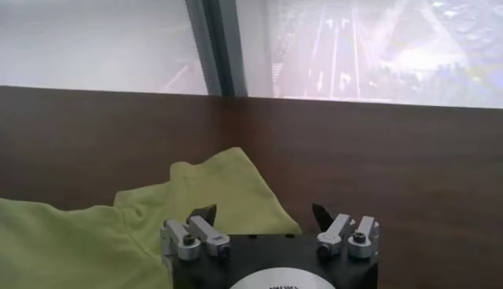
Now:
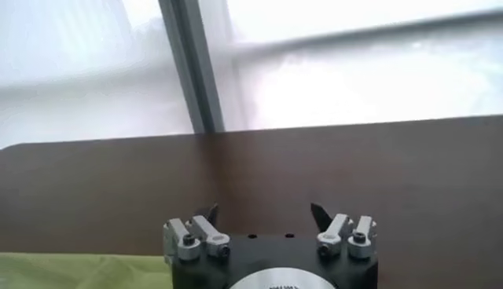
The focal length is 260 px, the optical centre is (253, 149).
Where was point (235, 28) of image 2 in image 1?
out of view
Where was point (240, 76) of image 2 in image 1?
[276, 28]
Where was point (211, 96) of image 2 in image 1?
[234, 51]
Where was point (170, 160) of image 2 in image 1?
[178, 157]
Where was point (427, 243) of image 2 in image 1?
out of view
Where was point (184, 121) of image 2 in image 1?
[197, 80]
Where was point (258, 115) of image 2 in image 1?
[293, 82]
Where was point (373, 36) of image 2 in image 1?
out of view
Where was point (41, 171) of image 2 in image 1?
[7, 147]
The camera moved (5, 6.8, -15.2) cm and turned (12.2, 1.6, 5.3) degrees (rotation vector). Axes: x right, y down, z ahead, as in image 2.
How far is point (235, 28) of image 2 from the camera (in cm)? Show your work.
Match in image 1: out of view, so can't triangulate
Depth ≈ 66.1 cm
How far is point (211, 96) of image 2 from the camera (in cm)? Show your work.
Match in image 1: (234, 51)
Lens distortion: small
Without the rotation = (234, 51) rotated by (-12.2, -1.6, -5.3) degrees = (222, 112)
Parallax in y = 112 - 96 = 16 px
Pixels from centre = 112 - 149 = -37 px
Depth = (focal length × move down - pixels from centre × move ahead) / parallax = (260 × 6.8 - (-37) × (-15.2)) / 16 = (1768 - 562.4) / 16 = 1205.6 / 16 = 75.3 cm
